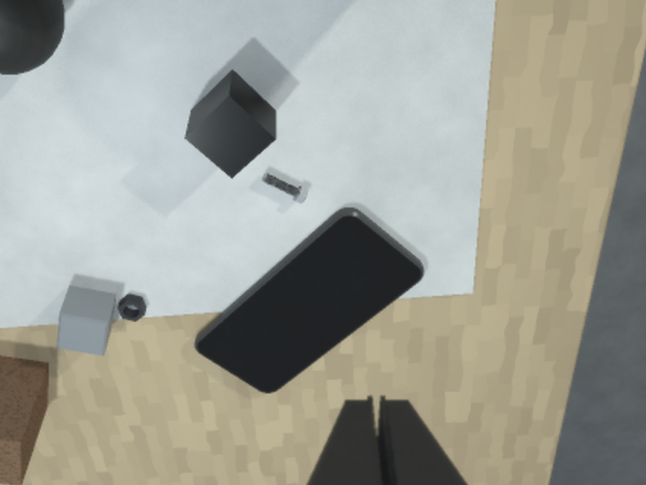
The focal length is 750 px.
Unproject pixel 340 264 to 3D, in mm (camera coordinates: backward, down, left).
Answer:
(-476, 14, -11)

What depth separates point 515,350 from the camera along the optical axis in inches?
21.18

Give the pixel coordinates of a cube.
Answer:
(232,124)

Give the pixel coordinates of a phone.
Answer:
[310, 301]

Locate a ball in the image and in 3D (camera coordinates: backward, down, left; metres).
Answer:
[0, 11], at (-0.331, -0.101, 0.142)

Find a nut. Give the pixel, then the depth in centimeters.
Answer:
(134, 302), 48.6 centimeters

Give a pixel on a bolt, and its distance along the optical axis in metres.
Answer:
[287,188], 0.444 metres

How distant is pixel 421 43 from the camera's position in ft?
1.329

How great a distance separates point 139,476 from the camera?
60.5 cm

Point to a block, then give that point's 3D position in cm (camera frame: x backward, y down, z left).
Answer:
(86, 321), at (-46.4, 4.9, 14.9)

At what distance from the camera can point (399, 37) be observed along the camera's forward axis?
40.3cm

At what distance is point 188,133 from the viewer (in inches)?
15.48

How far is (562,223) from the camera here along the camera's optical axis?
477 millimetres

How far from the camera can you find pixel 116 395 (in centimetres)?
55.0

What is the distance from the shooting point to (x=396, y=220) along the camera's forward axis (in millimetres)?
468

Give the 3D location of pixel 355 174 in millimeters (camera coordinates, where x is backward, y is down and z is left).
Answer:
(-448, -40, -19)
